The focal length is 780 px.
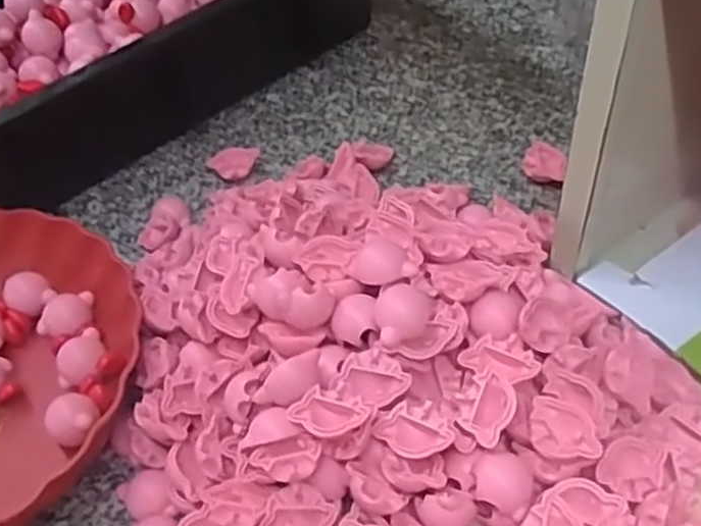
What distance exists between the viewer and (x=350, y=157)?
0.546m

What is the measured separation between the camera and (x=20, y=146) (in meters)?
0.504

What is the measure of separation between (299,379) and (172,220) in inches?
7.90

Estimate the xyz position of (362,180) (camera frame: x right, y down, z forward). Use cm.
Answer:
(0.8, -5.5, 53.9)

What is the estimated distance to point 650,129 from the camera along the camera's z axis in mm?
420

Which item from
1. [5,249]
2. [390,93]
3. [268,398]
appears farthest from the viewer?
[390,93]

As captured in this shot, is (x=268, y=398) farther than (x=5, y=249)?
No

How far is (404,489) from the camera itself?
0.353 m

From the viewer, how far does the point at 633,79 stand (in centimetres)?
37.0

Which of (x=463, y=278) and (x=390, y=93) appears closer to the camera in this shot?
(x=463, y=278)

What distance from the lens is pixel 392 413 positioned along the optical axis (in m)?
0.368

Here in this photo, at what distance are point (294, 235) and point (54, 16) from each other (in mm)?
295

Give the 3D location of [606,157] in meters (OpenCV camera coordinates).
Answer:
(0.129, -0.052, 0.402)

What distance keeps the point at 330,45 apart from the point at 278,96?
71mm

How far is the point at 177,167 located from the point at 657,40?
1.142ft

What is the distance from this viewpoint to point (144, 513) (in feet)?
1.271

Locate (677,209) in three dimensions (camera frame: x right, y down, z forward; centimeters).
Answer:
(19.9, -3.2, 48.7)

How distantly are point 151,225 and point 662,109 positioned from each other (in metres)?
0.318

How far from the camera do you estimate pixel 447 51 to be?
65.6 cm

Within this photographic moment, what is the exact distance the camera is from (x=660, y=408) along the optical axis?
0.391m

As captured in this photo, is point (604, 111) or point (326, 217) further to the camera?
point (326, 217)

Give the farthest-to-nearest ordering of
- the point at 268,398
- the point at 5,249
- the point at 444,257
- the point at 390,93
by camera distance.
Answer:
the point at 390,93
the point at 5,249
the point at 444,257
the point at 268,398

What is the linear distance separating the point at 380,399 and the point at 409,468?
0.036 meters
